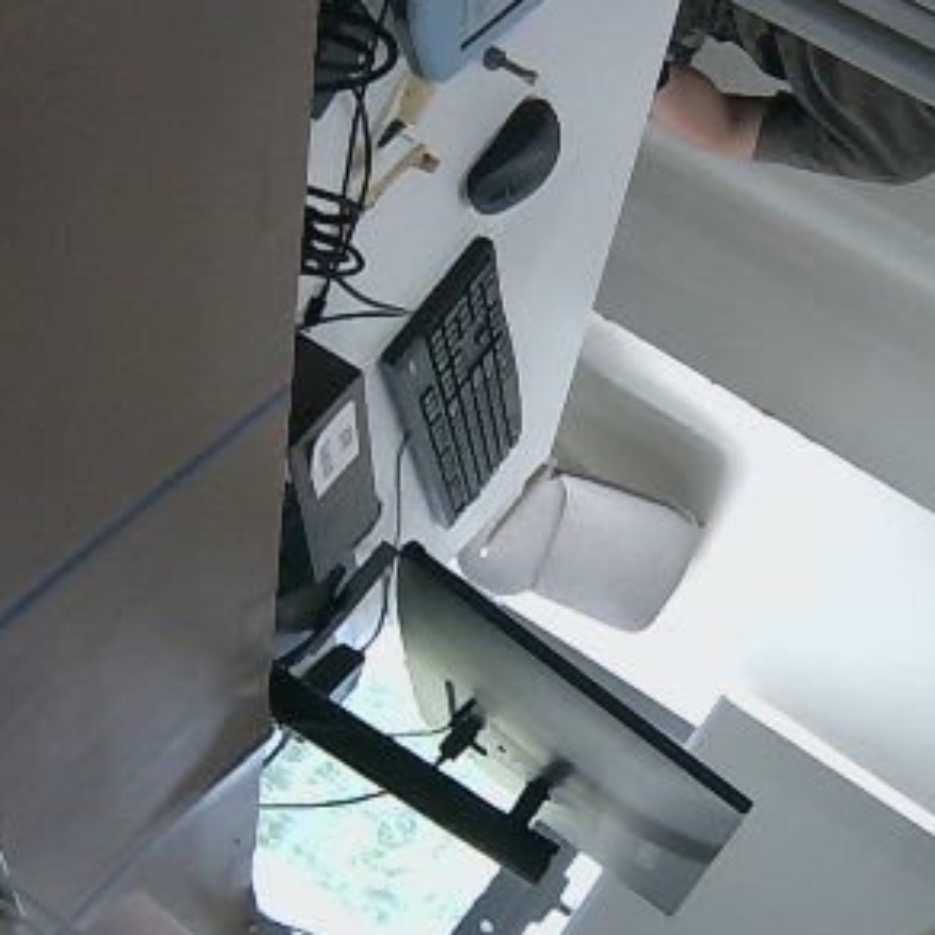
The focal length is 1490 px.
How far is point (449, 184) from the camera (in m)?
1.150
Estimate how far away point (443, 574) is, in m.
1.081
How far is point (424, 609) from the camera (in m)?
1.146
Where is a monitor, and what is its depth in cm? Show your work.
Pixel: (590, 757)
Endpoints: (398, 623), (718, 848)
Size in the image = sqrt((718 - 398)^2 + (848 - 623)^2) = 391 px
Actual size: about 31.2 cm
Distance from the camera = focal length * actual size / size in the image = 1490 * 31.2 / 391 = 118.9 cm
